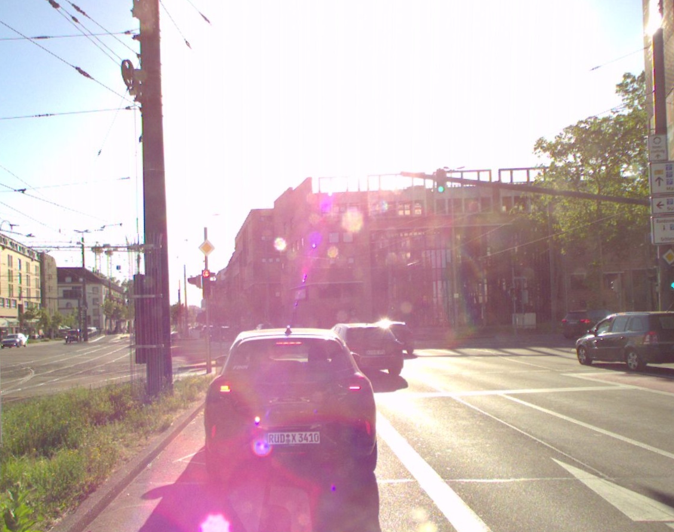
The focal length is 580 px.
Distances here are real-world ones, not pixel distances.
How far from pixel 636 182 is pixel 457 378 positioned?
3789 centimetres

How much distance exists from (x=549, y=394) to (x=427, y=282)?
61.9 m

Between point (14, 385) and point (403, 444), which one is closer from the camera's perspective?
point (403, 444)

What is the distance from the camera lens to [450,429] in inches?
312

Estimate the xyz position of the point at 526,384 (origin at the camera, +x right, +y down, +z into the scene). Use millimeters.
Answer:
(4196, 2674, 13245)

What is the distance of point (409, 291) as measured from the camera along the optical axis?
242 feet

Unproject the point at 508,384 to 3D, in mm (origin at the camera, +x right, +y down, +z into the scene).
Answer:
(3753, 2668, 13112)

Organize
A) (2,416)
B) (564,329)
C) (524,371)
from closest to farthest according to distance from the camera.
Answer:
(2,416)
(524,371)
(564,329)

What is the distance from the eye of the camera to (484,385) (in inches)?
514

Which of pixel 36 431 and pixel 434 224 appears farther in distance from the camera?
pixel 434 224

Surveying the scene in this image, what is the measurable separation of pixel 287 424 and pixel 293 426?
70 millimetres

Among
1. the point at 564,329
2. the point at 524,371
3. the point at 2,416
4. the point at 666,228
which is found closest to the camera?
the point at 2,416

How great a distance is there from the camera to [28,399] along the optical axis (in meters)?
11.9

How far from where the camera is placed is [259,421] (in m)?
5.13

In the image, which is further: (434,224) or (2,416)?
(434,224)

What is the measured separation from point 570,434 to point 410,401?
11.1ft

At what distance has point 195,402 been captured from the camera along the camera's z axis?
993 centimetres

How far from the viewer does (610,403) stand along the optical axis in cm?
1009

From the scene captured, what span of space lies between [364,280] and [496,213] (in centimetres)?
1919

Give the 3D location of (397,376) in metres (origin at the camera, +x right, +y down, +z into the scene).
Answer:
(1.52, 2.94, 15.41)

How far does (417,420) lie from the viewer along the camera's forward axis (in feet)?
28.7

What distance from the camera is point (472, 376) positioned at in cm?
1525

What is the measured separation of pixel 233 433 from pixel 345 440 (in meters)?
1.06
